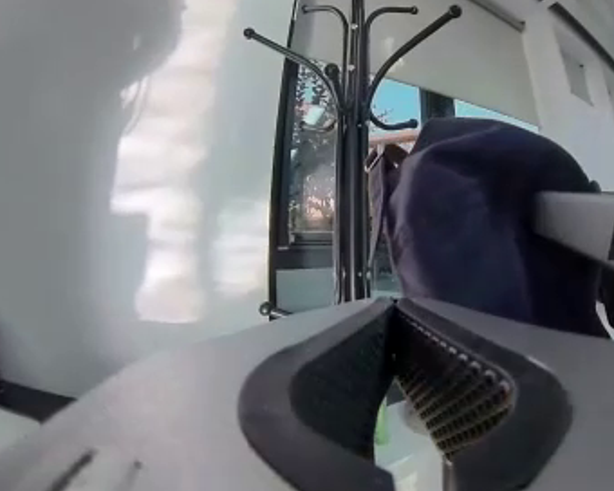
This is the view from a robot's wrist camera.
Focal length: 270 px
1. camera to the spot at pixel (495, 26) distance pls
It's about 98.8 cm away.
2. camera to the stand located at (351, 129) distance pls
It's about 39.4 cm away.
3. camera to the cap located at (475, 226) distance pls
It's about 11.0 cm away.
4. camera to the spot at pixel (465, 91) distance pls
It's about 95.1 cm away.
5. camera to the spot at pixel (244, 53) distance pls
It's about 58.0 cm away.
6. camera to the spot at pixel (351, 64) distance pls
It's about 38.0 cm away.
